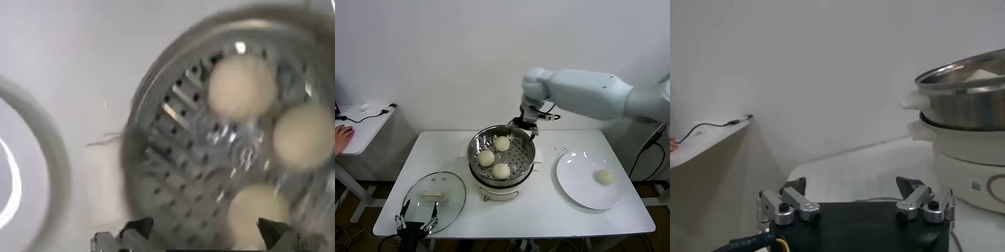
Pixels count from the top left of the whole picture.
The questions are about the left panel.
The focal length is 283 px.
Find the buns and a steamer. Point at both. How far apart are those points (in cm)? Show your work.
Buns: pixel (243, 87), depth ≈ 29.4 cm
Steamer: pixel (181, 145), depth ≈ 33.7 cm
Offset in the image plane ≈ 8.8 cm
Depth offset = 33.7 - 29.4 = 4.3 cm
Distance = sqrt(offset in the image plane^2 + depth offset^2) = sqrt(8.8^2 + 4.3^2) = 9.8 cm
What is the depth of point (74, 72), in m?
0.44
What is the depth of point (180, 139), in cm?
33.5
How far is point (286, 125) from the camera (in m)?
0.34
